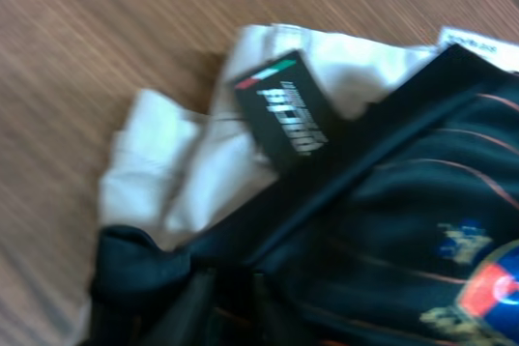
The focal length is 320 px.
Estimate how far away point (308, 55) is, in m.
0.133
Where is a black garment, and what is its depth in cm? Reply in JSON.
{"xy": [430, 133], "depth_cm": 12.1}
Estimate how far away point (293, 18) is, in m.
0.188
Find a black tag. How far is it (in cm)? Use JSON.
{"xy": [293, 118], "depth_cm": 12.4}
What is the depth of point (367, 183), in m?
0.116
